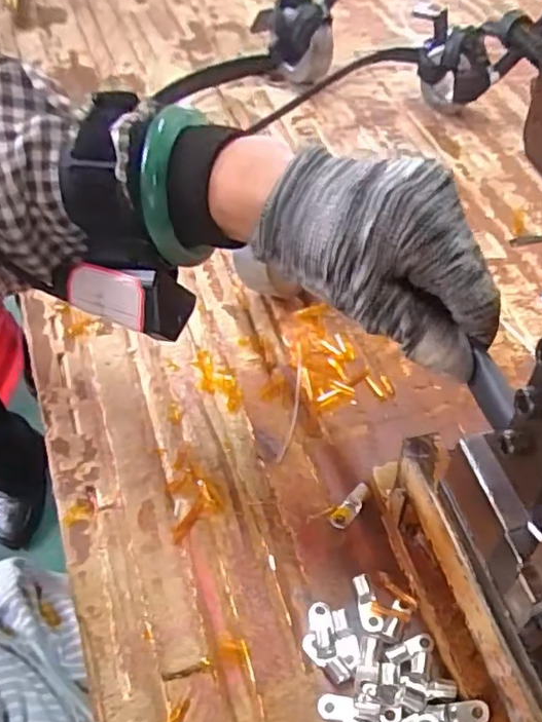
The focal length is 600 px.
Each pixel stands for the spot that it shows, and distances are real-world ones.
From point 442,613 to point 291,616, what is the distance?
8.5 cm

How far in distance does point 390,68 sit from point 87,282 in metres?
0.604

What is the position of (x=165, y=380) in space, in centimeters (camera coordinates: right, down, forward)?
(-7.3, 2.0, 45.4)

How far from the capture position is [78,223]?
336 millimetres

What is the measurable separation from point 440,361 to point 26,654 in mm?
333

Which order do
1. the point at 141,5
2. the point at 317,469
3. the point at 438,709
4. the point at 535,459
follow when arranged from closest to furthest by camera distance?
the point at 535,459 → the point at 438,709 → the point at 317,469 → the point at 141,5

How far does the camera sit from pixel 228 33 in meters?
0.861

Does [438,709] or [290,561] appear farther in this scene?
[290,561]

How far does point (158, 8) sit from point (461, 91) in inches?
16.76

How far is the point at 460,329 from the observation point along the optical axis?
25.5 cm

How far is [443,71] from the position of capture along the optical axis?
72.7 cm

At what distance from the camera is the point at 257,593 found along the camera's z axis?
32.9cm

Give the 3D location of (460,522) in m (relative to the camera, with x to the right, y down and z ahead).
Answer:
(0.086, 0.073, 0.256)

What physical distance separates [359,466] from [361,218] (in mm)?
186

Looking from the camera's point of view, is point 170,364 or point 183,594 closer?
point 183,594

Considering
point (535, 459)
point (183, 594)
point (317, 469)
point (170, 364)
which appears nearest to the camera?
point (535, 459)

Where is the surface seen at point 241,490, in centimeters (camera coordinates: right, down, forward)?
(-1.8, 8.6, 38.4)

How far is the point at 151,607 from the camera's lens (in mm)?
325

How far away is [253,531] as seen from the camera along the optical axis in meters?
0.360

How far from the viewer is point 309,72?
0.771 meters

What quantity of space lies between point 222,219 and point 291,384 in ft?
0.564

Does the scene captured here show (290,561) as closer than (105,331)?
Yes

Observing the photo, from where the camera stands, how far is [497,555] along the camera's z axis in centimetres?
22.5
